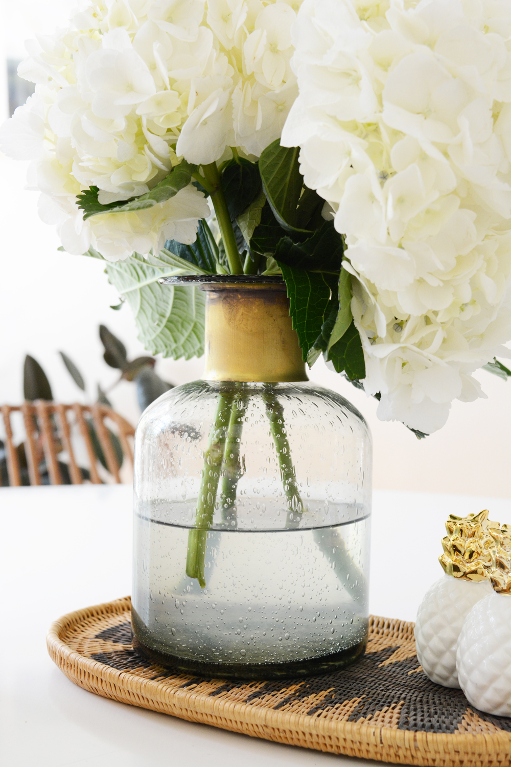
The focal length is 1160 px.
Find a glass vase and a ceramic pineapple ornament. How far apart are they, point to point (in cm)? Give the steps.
Glass vase: at (251, 504), depth ≈ 73.0 cm
Ceramic pineapple ornament: at (454, 595), depth ≈ 71.6 cm
Offset in the image plane ≈ 13.6 cm
Depth offset = 73.0 - 71.6 = 1.4 cm
Distance = √(offset in the image plane² + depth offset²) = √(13.6² + 1.4²) = 13.7 cm
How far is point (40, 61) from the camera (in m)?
0.681
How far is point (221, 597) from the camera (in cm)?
71.3
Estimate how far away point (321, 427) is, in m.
0.739
